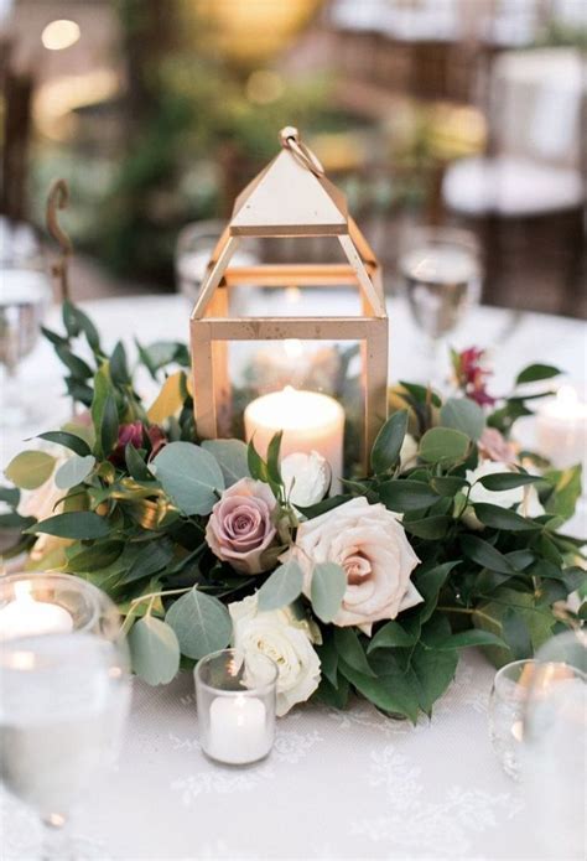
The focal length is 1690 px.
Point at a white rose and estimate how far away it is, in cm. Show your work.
Position in the image: (360, 560)
Opposite edges: (325, 513), (400, 611)
Size in pixels = √((400 - 325)² + (611 - 513)²) = 123 px
Physical size ≈ 8.0 cm
Distance from the camera = focal length · physical size / size in pixels = 1690 · 8.0 / 123 = 109.9 cm
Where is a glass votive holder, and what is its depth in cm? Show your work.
Position in the image: (235, 706)
Opposite edges: (234, 649), (237, 764)
Size in pixels = √((237 - 234)² + (764 - 649)²) = 115 px
Physical size ≈ 7.3 cm
Distance from the camera = focal length · physical size / size in pixels = 1690 · 7.3 / 115 = 107.3 cm
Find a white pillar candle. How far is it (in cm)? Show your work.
Position in the image: (299, 425)
Opposite edges: (248, 405), (342, 444)
Size in pixels = √((342 - 248)² + (444 - 405)²) = 102 px
Physical size ≈ 7.3 cm
Distance from the camera = focal length · physical size / size in pixels = 1690 · 7.3 / 102 = 121.0 cm
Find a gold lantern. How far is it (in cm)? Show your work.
Position in the image: (287, 216)
Opposite edges: (228, 434), (295, 129)
Size in pixels = √((295 - 228)² + (434 - 129)²) = 312 px
Physical size ≈ 21.9 cm
Distance from the camera = focal length · physical size / size in pixels = 1690 · 21.9 / 312 = 118.6 cm
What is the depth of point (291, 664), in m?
1.088
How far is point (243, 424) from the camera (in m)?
1.239
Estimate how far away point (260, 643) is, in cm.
109.5
